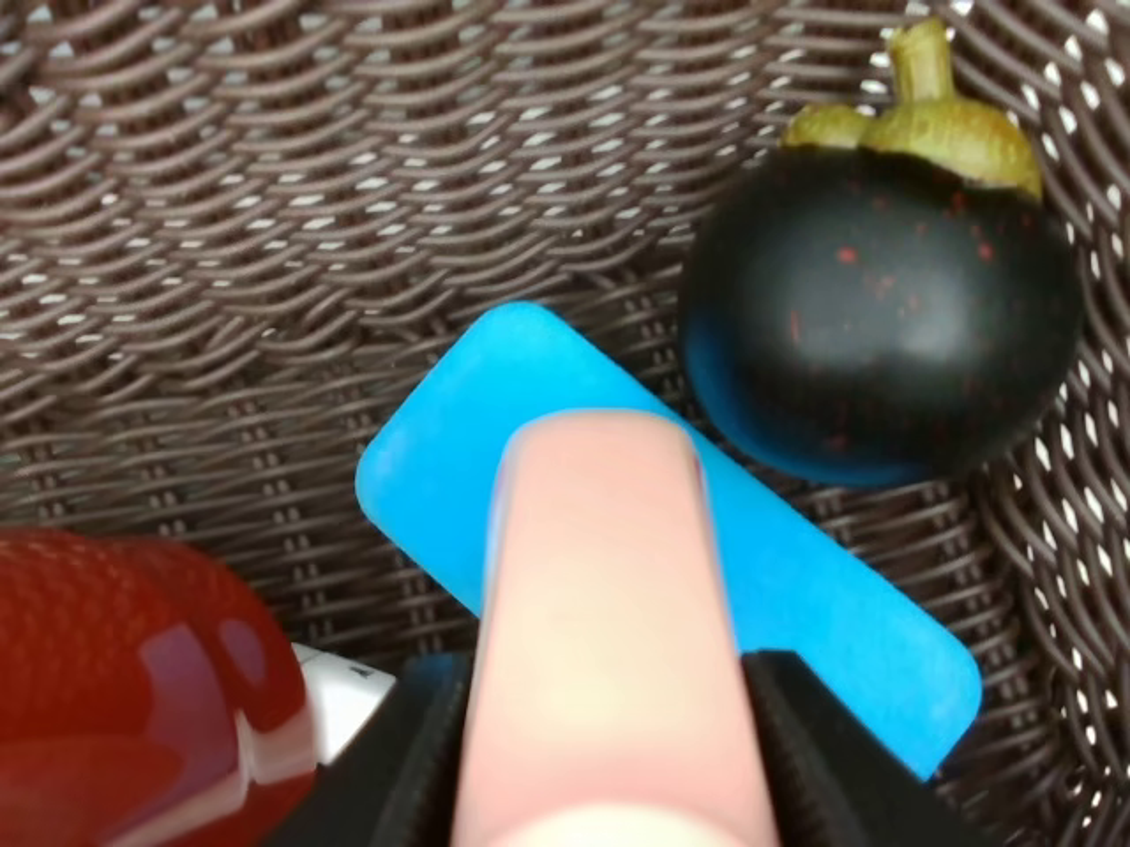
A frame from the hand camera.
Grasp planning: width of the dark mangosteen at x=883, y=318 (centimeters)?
6.3 cm
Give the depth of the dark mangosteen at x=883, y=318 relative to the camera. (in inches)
6.1 in
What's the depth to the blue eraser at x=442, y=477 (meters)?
0.196 m
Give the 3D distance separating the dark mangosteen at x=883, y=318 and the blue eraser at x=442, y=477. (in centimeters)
8.3 cm
